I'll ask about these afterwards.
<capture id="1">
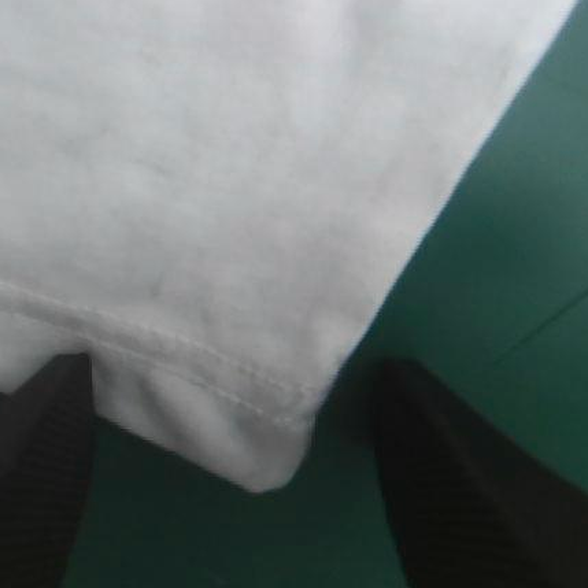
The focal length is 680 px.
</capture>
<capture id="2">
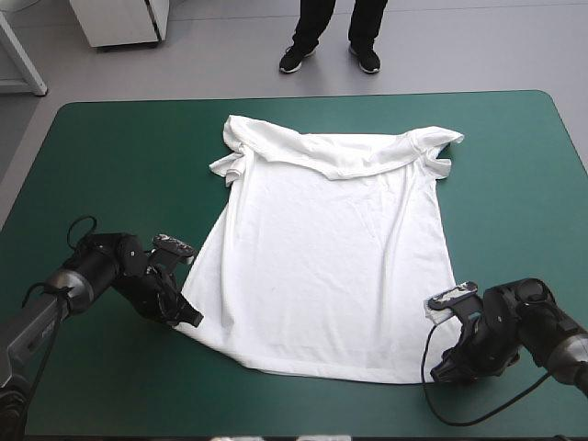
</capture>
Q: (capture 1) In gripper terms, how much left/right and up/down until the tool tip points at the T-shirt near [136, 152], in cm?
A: 1.6 centimeters to the left, 4.7 centimeters up
